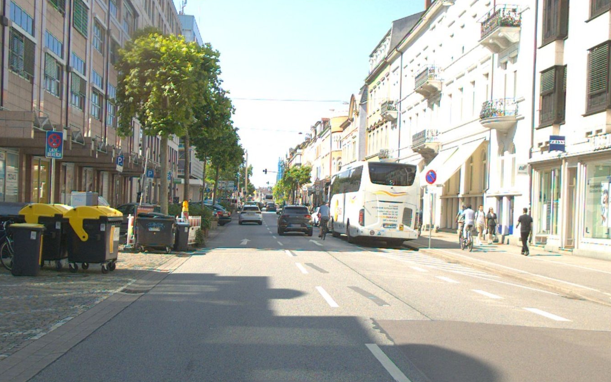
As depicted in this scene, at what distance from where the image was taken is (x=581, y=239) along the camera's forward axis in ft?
90.9

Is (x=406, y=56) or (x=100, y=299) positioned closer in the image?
(x=100, y=299)

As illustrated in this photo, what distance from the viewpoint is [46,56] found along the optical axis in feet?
122

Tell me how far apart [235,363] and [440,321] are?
3.75m

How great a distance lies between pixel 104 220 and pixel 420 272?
7.74 m

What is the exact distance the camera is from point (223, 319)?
9.76 metres

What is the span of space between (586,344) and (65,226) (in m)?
11.7

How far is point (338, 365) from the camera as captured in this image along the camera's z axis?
6994mm

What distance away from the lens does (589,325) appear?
10341 millimetres

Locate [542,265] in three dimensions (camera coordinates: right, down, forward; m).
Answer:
(6.85, 2.06, 21.54)

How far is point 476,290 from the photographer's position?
14.6 metres

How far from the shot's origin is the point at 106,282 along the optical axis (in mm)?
14383

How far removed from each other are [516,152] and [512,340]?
89.2 feet

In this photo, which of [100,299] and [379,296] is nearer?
[100,299]

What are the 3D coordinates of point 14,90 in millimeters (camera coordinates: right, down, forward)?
(-13165, -4323, 32684)

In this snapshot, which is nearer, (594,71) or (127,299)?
(127,299)

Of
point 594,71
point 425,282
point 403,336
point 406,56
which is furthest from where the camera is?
point 406,56

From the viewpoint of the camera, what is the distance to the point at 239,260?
20.4 m

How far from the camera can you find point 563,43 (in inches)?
1186

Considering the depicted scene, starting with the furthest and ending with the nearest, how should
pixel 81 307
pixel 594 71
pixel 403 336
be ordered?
1. pixel 594 71
2. pixel 81 307
3. pixel 403 336

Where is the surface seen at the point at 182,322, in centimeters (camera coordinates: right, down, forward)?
(-161, 164, 947)

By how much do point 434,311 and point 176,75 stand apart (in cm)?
1679

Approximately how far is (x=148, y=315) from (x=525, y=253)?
1944 cm
